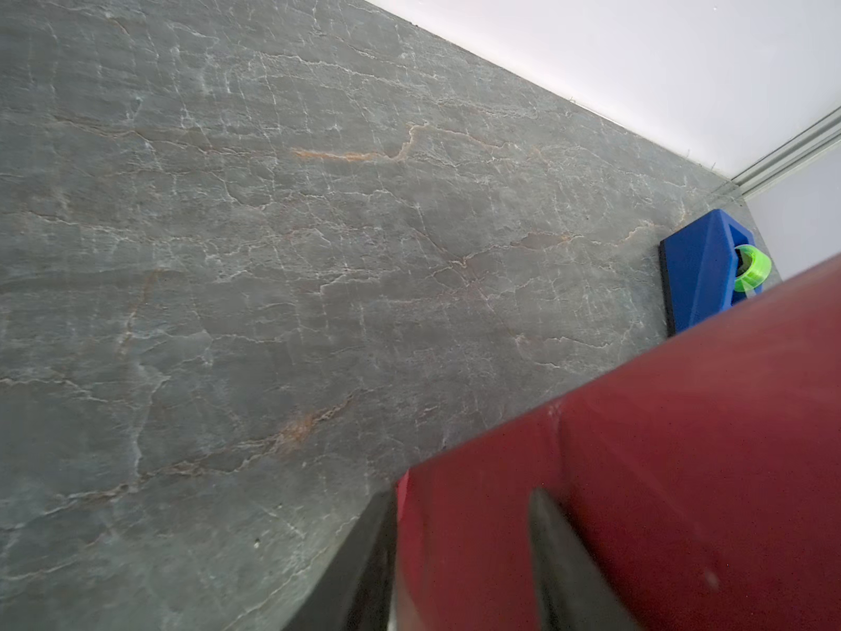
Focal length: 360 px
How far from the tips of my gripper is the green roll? It's 38.2 cm.
